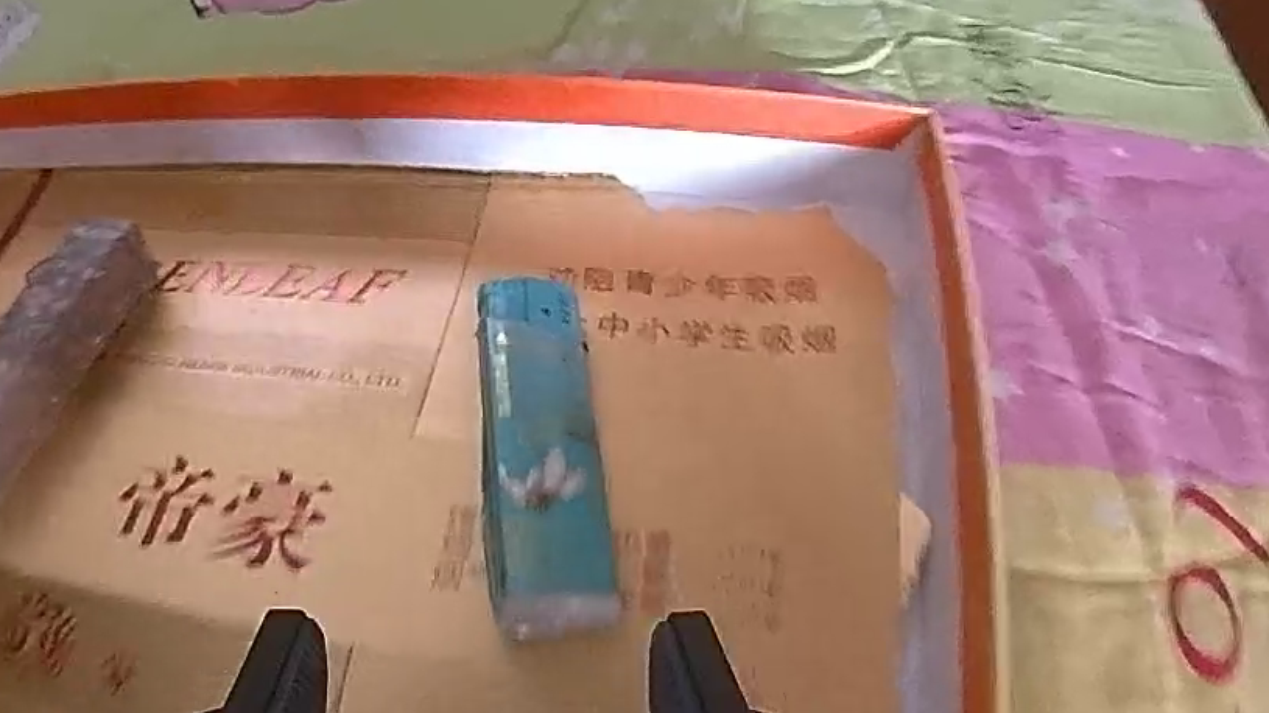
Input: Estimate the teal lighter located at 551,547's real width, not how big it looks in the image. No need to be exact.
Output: About 1 in.
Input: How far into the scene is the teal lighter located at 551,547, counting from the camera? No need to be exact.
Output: About 7 in.
